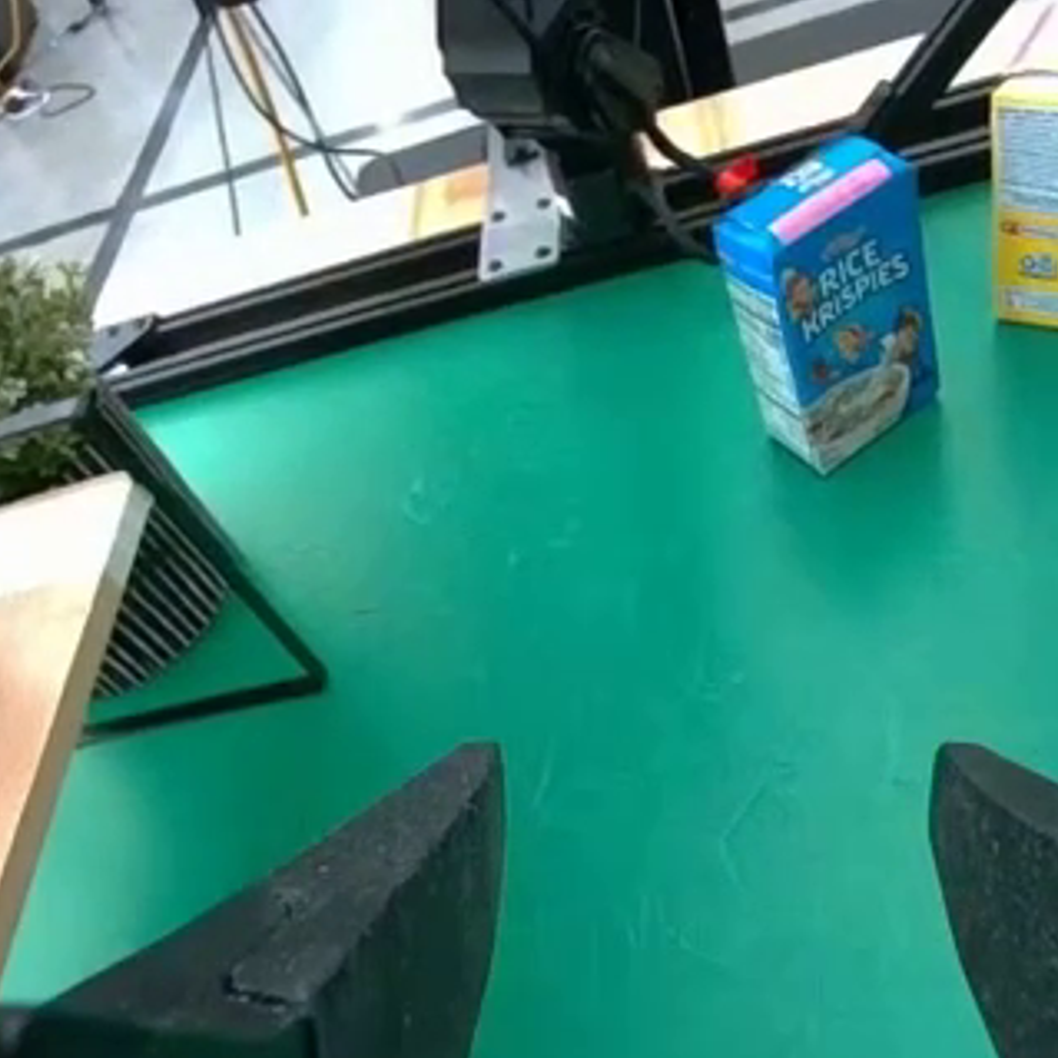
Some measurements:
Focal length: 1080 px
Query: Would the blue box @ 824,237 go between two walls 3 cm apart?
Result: No
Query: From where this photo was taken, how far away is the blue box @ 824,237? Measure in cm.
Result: Roughly 41 cm
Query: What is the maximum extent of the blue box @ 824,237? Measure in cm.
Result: Roughly 13 cm
